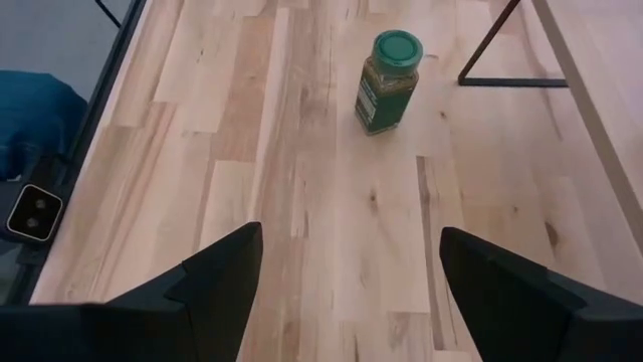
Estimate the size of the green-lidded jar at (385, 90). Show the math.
True size ≈ 11.1 cm
Edges: (375, 133), (401, 30)
Apparent size = sqrt((401 - 375)^2 + (133 - 30)^2) = 106 px
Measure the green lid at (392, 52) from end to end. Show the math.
True size ≈ 4.4 cm
Edges: (373, 52), (422, 52)
Apparent size = 422 - 373 = 49 px
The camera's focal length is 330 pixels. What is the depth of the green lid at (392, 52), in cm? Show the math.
Distance from the camera = focal length * true size / apparent size = 330 * 4.4 / 49 = 29.6 cm
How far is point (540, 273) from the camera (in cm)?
7.3
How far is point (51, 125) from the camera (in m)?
0.362
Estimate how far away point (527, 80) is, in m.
0.420
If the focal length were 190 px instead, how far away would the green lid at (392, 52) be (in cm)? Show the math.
Distance from the camera = focal length * true size / apparent size = 190 * 4.4 / 49 = 17.1 cm
